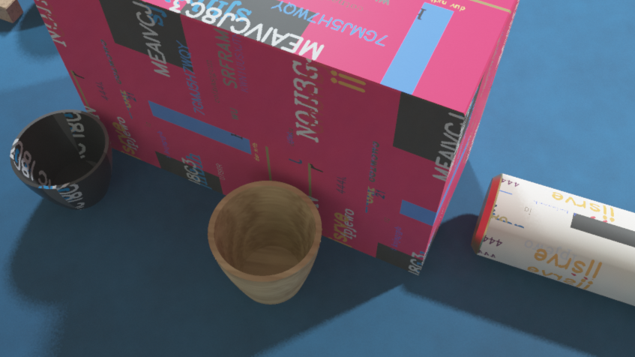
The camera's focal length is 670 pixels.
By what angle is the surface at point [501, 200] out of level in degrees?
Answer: 11°
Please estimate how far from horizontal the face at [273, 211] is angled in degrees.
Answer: 80°
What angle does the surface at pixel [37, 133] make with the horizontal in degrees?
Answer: 82°
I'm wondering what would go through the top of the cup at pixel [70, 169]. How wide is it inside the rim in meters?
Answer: 0.06 m
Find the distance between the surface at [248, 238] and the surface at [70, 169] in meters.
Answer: 0.14 m
